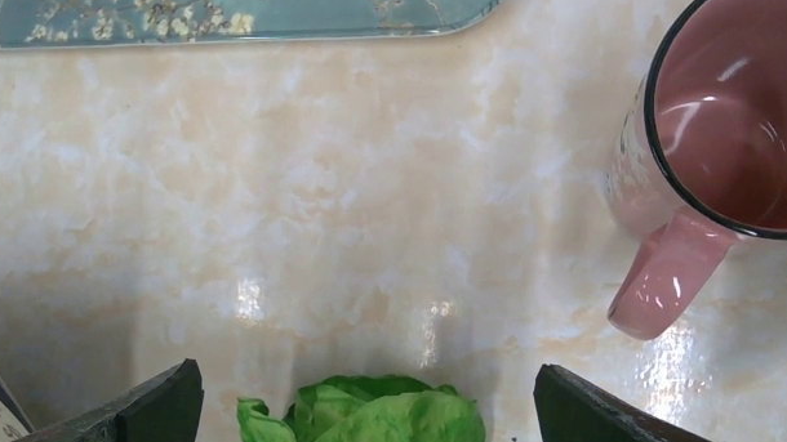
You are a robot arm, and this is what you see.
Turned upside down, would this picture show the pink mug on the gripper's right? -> No
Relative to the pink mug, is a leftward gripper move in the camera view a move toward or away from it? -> Away from
